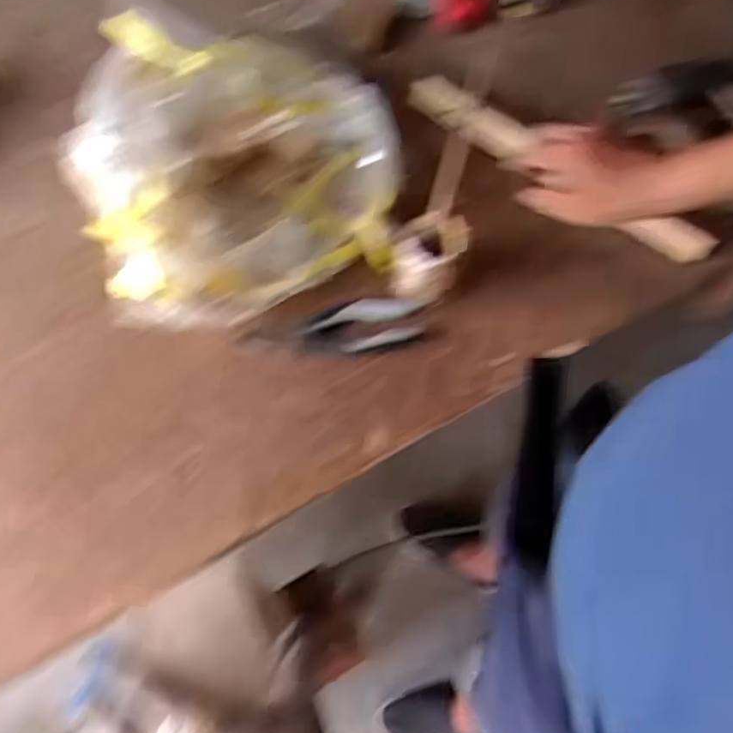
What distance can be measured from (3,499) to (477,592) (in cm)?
93.4

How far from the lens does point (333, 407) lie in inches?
27.80

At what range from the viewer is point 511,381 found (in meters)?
0.722

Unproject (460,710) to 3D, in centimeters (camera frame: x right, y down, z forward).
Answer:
(16.9, 62.8, 119.8)

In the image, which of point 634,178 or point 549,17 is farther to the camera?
point 549,17

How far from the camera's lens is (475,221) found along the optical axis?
778 millimetres

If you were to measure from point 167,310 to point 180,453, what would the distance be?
14.9 centimetres

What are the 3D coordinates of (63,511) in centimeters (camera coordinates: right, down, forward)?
(-30.7, 14.6, 64.6)

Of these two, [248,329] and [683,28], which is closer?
[248,329]

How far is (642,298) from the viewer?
2.485 ft

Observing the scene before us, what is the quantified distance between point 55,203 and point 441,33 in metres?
0.520

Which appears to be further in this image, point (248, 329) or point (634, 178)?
point (248, 329)

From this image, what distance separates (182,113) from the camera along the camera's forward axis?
699mm

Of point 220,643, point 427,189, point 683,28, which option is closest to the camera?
point 220,643

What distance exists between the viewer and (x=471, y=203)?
2.511ft

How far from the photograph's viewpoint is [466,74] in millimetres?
888

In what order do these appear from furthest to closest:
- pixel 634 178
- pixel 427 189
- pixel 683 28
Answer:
pixel 683 28, pixel 427 189, pixel 634 178

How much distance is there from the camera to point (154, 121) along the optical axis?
69.4cm

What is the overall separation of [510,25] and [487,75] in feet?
0.202

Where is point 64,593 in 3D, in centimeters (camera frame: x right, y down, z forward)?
(-29.4, 22.1, 62.0)

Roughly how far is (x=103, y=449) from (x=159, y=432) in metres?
0.060

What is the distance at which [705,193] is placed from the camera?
1.857ft

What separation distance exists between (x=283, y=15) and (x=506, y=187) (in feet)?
1.273
